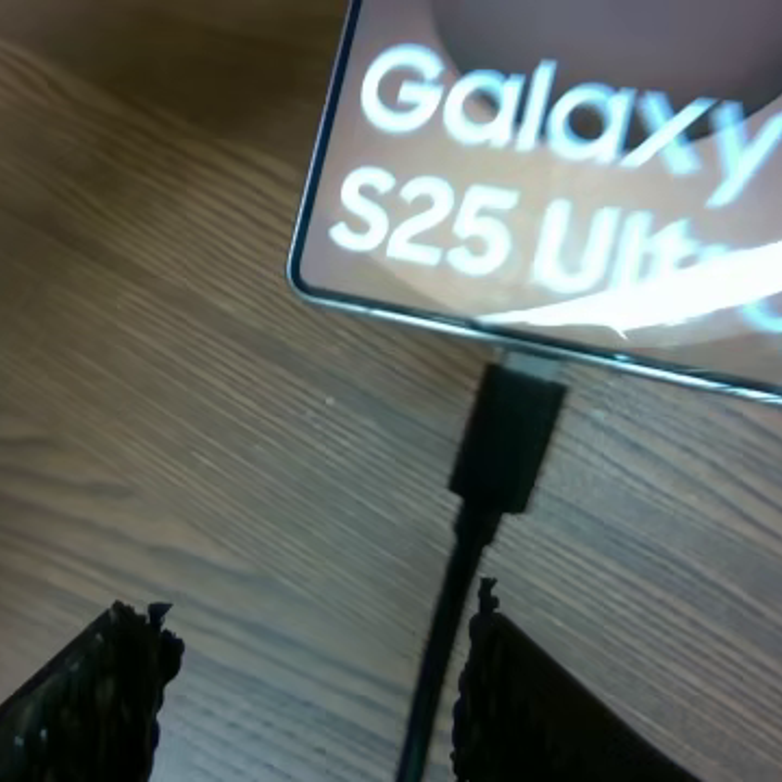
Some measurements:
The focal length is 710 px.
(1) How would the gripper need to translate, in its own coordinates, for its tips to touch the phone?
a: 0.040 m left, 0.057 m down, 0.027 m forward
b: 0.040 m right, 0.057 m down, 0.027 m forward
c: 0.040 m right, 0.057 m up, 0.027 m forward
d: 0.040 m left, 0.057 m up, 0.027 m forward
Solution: c
